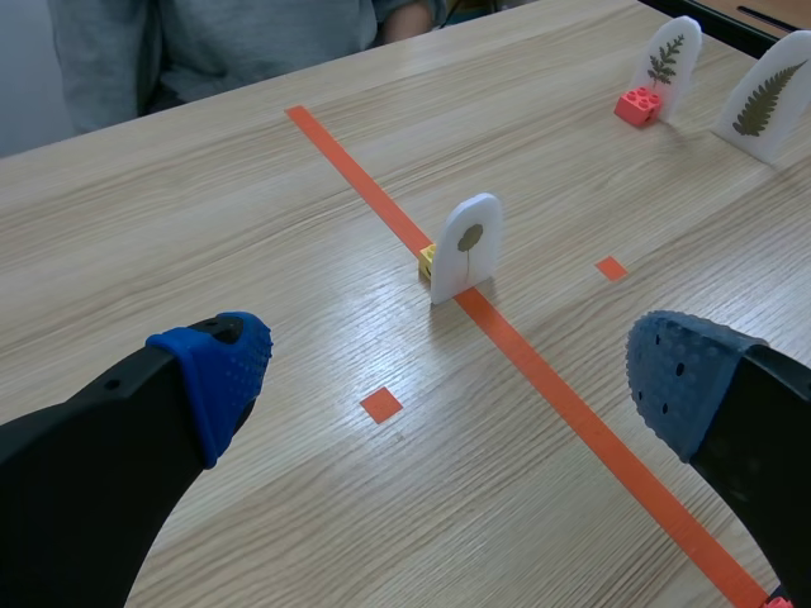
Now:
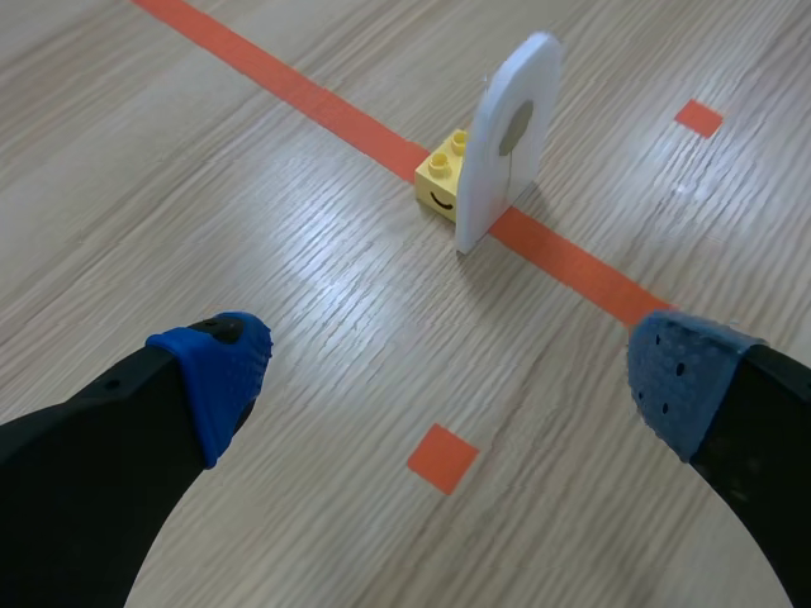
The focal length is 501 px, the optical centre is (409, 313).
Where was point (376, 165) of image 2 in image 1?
[403, 244]
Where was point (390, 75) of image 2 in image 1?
[430, 199]
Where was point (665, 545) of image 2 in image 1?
[494, 491]
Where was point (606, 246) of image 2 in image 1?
[523, 323]
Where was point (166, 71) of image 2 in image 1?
[302, 166]
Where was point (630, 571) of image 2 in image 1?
[467, 498]
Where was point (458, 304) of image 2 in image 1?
[422, 330]
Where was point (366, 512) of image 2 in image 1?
[328, 421]
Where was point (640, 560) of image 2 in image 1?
[476, 494]
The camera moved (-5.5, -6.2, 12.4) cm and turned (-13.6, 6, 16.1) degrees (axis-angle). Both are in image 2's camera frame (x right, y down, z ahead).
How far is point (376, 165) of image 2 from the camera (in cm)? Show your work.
Same point in image 1: (403, 244)
Lens distortion: small
Corrected for the turn = (403, 244) rotated by (13.6, -6, -16.1) degrees = (311, 129)
Disparity in x = 311 - 376 = -65 px
Pixels from centre = 311 - 409 = -98 px
Depth = (focal length · move right - pixels from centre · move ahead) / disparity = (501 · (-5.5) - (-98) · 12.4) / (-65) = (-2755.5 - (-1215.2)) / (-65) = -1540.3 / (-65) = 23.7 cm
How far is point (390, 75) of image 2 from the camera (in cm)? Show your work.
Same point in image 1: (430, 199)
Lens distortion: small
Corrected for the turn = (430, 199) rotated by (13.6, -6, -16.1) degrees = (324, 71)
Disparity in x = 324 - 390 = -66 px
Pixels from centre = 324 - 409 = -85 px
Depth = (focal length · move right - pixels from centre · move ahead) / disparity = (501 · (-5.5) - (-85) · 12.4) / (-66) = (-2755.5 - (-1054)) / (-66) = -1701.5 / (-66) = 25.8 cm
